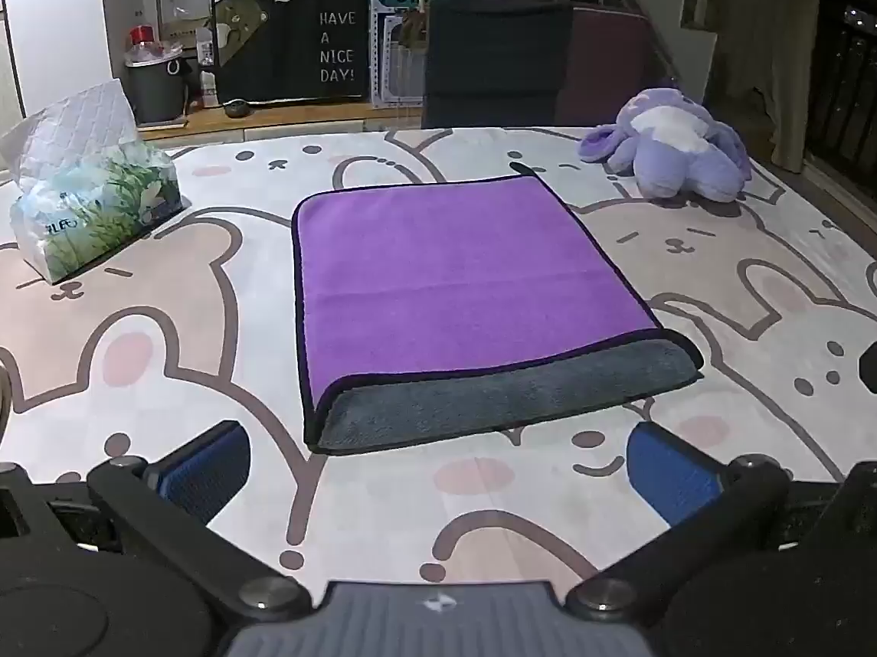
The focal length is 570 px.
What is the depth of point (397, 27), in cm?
202.5
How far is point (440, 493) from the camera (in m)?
0.34
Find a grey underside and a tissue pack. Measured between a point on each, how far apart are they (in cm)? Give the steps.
Grey underside: pixel (399, 413), depth: about 36.0 cm
Tissue pack: pixel (93, 185), depth: about 47.1 cm
Gap across the image: about 35.5 cm
Depth gap = 47.1 - 36.0 = 11.1 cm
Total distance = sqrt(gap across the image^2 + depth gap^2) = sqrt(35.5^2 + 11.1^2) = 37.2 cm
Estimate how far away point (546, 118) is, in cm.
148.9
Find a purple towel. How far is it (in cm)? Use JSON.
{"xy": [429, 285], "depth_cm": 49.1}
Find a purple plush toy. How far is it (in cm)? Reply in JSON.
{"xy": [662, 136], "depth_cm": 66.3}
